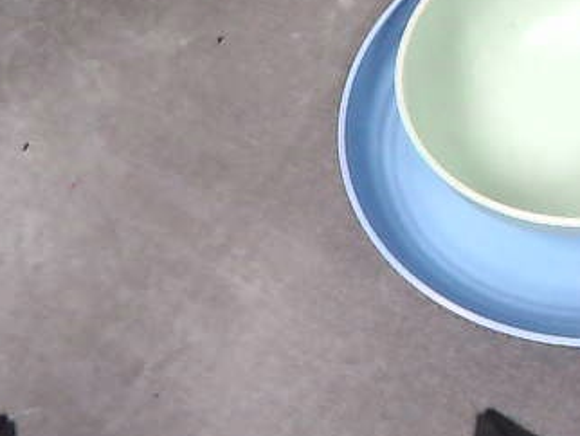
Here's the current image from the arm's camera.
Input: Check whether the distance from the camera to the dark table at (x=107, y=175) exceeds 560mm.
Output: no
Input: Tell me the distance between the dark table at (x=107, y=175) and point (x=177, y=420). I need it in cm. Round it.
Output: 14cm
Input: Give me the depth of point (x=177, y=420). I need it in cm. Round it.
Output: 35cm
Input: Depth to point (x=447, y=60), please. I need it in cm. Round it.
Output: 36cm
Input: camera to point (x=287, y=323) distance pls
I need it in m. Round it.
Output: 0.36m
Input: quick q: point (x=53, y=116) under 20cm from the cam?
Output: no
